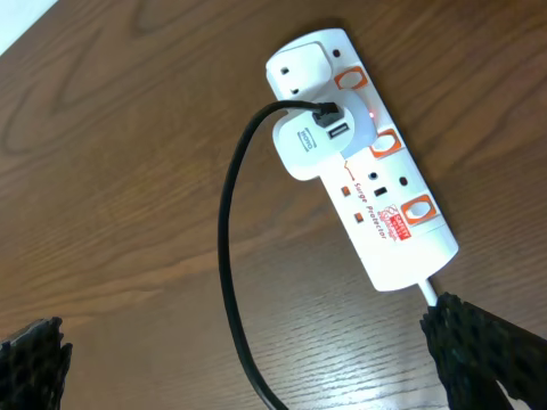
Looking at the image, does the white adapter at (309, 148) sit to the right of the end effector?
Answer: Yes.
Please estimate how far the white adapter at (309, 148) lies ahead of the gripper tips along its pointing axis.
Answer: 17.9 centimeters.
